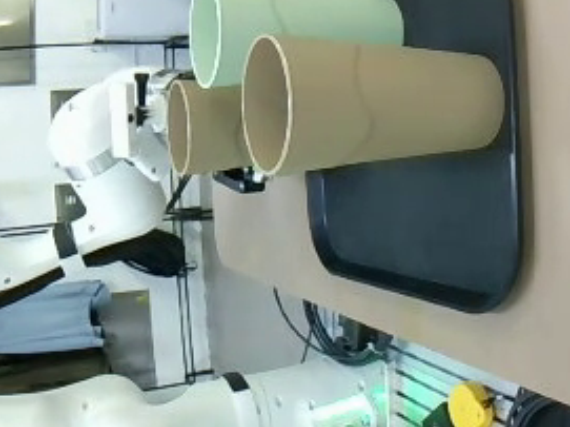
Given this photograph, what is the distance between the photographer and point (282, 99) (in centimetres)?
49.9

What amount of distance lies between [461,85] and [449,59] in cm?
2.1

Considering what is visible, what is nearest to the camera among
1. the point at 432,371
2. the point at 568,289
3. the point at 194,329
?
the point at 568,289

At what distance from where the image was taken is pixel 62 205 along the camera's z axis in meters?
4.272

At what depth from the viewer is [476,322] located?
540mm

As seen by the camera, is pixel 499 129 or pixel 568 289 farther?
pixel 499 129

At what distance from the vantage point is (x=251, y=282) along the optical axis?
12.314 feet

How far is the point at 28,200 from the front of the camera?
13.803 feet

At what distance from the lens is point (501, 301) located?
510 millimetres

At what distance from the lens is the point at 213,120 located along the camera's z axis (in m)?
0.644

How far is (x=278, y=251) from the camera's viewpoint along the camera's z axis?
922 mm

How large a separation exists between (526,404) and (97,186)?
20.92 inches

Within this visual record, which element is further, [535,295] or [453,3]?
[453,3]

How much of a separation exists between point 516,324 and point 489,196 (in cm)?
9.1

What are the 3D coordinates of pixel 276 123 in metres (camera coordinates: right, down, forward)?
(-0.006, -0.060, 0.500)

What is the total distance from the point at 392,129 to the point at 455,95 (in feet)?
0.163

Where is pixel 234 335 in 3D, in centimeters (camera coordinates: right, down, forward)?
(-27.7, 65.7, 407.8)

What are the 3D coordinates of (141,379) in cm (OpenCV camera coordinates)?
(-85.7, 97.5, 439.0)

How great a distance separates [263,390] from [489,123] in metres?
0.607

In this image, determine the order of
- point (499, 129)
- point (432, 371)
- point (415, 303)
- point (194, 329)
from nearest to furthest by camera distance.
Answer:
point (499, 129), point (415, 303), point (432, 371), point (194, 329)

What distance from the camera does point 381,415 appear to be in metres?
0.966

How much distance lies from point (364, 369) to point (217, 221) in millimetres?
327

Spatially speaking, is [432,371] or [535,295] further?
[432,371]
